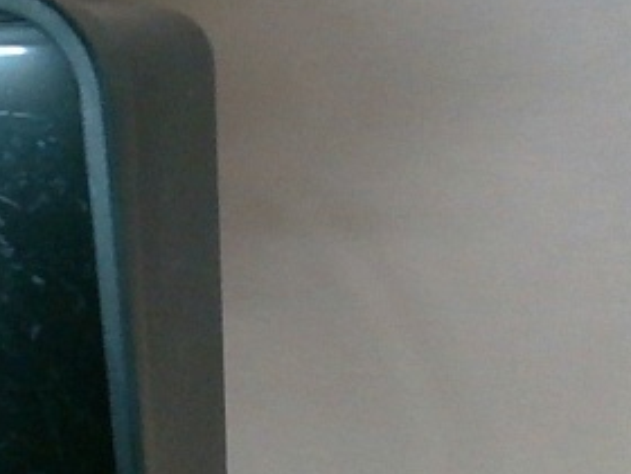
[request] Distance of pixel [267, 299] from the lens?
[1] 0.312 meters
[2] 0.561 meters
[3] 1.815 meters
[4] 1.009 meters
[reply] [1] 0.312 meters
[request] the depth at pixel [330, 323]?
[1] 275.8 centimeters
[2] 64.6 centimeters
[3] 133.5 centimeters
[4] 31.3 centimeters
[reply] [4] 31.3 centimeters
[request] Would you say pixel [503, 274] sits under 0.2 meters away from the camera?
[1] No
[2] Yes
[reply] [1] No
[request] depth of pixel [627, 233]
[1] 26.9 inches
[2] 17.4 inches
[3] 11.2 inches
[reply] [3] 11.2 inches
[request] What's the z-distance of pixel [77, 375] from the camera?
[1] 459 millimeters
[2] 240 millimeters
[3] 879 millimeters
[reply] [2] 240 millimeters
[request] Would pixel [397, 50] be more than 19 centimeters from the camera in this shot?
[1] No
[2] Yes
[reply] [2] Yes
